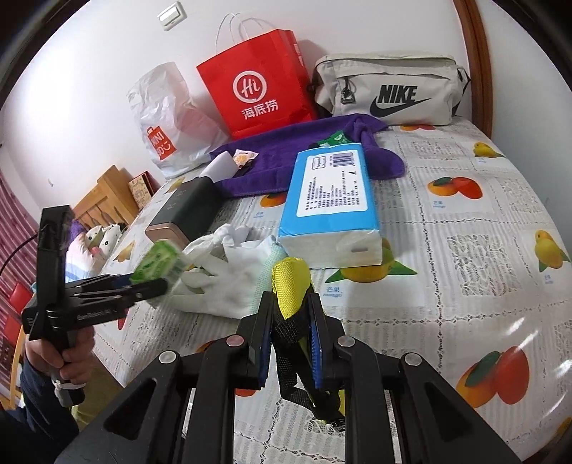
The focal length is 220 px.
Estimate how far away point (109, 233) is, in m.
1.030
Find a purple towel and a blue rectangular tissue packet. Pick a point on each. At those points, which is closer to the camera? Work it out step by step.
Purple towel: at (279, 147), depth ≈ 46.3 cm
Blue rectangular tissue packet: at (328, 224), depth ≈ 18.3 cm
Comparison: 18.3 < 46.3
Closer to the camera: blue rectangular tissue packet
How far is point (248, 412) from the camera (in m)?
0.145
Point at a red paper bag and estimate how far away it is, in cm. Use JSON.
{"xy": [257, 82], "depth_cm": 40.7}
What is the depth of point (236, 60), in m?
0.365
